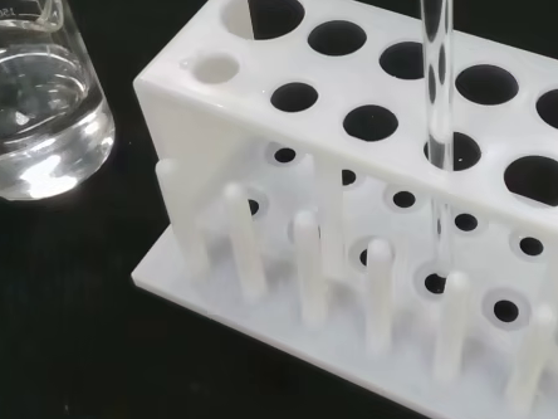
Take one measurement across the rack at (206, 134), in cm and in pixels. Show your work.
True span ≈ 13.2 cm
Opposite edges: (407, 407), (511, 48)
Span in the image = √((511 − 407)² + (407 − 48)²) = 374 px
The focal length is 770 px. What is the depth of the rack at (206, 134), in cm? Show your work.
Depth = focal length × true span / span in the image = 770 × 13.2 / 374 = 27.2 cm
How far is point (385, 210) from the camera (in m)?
0.326
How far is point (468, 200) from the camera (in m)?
0.228
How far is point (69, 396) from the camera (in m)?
0.279
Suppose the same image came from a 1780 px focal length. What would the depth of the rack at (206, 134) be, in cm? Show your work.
Depth = focal length × true span / span in the image = 1780 × 13.2 / 374 = 62.8 cm
